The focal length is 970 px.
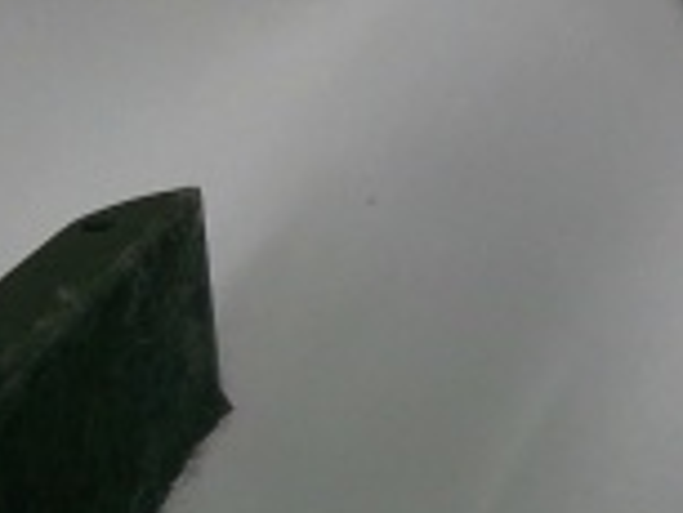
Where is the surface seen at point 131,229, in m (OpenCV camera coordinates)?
(-0.018, -0.003, 0.094)

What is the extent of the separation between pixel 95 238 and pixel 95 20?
113 mm

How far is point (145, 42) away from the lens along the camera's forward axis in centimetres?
19.0

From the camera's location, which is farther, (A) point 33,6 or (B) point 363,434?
(A) point 33,6

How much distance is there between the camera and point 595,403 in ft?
0.48

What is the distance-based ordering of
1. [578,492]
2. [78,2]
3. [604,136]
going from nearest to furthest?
[578,492], [604,136], [78,2]

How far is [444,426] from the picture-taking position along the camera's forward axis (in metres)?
0.15

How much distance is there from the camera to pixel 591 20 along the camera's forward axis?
173 mm

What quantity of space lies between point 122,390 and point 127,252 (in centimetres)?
1.2

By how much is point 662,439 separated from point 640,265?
2.8 centimetres

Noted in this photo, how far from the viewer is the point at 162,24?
19.1cm

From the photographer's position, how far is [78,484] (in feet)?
0.27

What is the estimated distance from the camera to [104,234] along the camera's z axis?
94mm

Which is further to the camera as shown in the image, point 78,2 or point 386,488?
point 78,2

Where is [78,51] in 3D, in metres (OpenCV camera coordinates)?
(-0.048, -0.039, 0.192)

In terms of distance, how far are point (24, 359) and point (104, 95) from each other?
0.12m

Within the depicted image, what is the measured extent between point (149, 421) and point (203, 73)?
0.10m

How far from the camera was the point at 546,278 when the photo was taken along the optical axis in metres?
0.15

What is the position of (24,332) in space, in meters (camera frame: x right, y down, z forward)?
(-0.022, 0.005, 0.077)

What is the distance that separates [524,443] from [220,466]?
0.05 meters

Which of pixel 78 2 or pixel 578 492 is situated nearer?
pixel 578 492

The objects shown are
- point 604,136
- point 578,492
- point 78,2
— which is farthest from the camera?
point 78,2

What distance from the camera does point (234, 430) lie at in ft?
0.52
